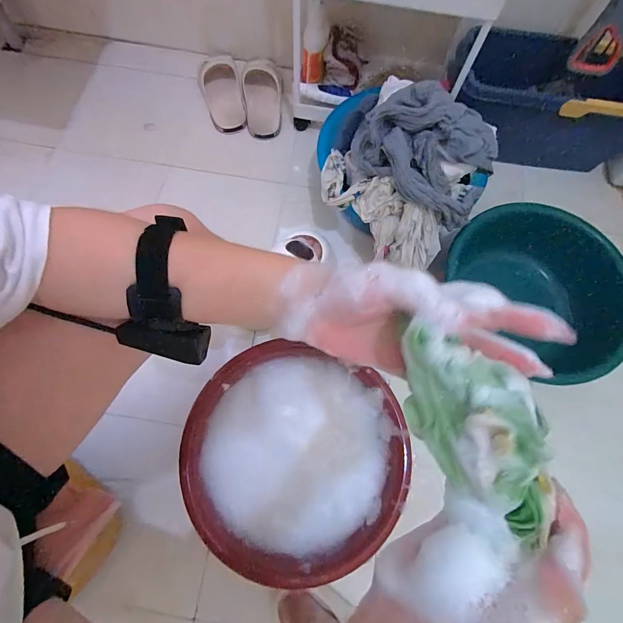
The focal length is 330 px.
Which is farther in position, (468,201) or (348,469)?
(468,201)

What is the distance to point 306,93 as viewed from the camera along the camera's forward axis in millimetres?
819

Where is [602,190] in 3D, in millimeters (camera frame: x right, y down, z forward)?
(799, -332, 920)

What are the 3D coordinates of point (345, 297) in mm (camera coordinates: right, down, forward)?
(22, -9, 211)

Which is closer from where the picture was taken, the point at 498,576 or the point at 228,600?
the point at 498,576

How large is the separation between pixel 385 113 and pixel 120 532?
2.828 ft

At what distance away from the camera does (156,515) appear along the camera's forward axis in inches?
23.90

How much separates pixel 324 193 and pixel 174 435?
0.560 m

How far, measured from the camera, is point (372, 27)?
791 mm

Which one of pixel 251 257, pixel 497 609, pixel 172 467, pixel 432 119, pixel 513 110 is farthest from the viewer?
pixel 513 110

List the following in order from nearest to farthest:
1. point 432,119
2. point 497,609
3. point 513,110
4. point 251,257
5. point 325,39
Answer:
point 497,609 → point 251,257 → point 432,119 → point 513,110 → point 325,39

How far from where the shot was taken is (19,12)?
888mm

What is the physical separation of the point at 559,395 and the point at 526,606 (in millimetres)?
992

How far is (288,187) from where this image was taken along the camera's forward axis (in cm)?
84.8

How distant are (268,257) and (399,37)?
0.871 meters

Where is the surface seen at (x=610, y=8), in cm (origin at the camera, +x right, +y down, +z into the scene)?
(53.6, -54.2, 60.0)

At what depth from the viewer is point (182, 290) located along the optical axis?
23.7 cm

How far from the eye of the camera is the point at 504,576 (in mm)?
165

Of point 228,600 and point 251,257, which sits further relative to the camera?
point 228,600

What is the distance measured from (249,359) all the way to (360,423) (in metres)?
0.226

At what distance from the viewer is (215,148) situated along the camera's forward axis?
86.2 centimetres

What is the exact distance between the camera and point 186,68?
88.3 centimetres

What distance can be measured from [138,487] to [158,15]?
1.157 m
